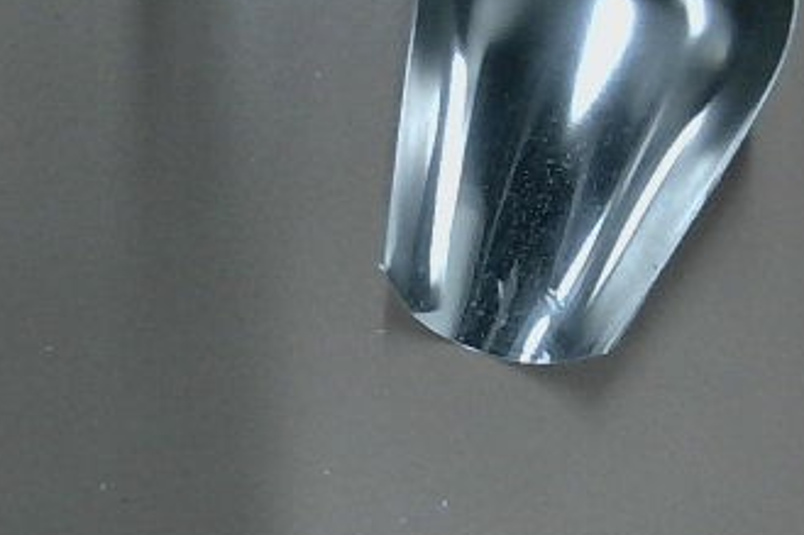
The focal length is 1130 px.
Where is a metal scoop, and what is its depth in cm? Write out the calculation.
Location: (609, 3)
Endpoints: (414, 40), (760, 104)
Size in the image = √((760 - 414)² + (104 - 40)²) = 352 px
Actual size ≈ 9.6 cm
Distance = focal length × actual size / size in the image = 1130 × 9.6 / 352 = 30.8 cm
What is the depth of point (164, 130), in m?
0.328
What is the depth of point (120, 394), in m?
0.331
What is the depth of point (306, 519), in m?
0.333
